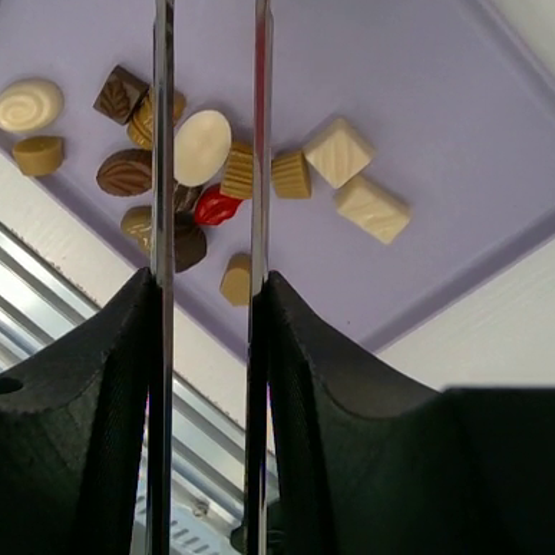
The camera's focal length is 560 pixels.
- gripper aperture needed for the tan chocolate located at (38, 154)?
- 25 millimeters
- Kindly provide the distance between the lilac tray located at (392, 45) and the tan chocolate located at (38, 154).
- 183 millimeters
